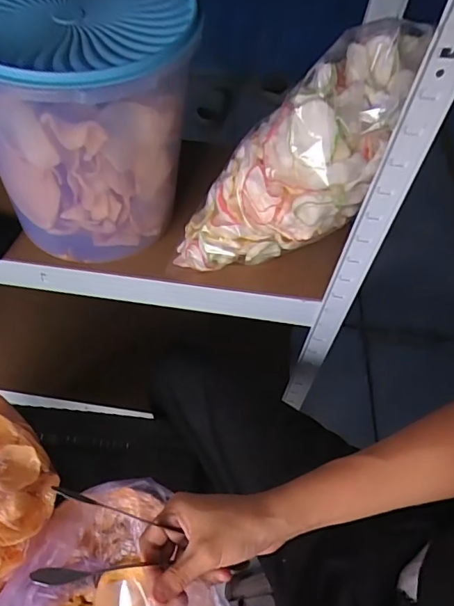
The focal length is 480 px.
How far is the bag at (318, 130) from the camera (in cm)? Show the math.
Edges: (386, 18), (217, 269)
True size: about 31.8 cm
Size in pixels = sqrt((386 - 217)^2 + (269 - 18)^2) = 303 px
Depth = focal length * true size / size in pixels = 480 * 31.8 / 303 = 50.4 cm
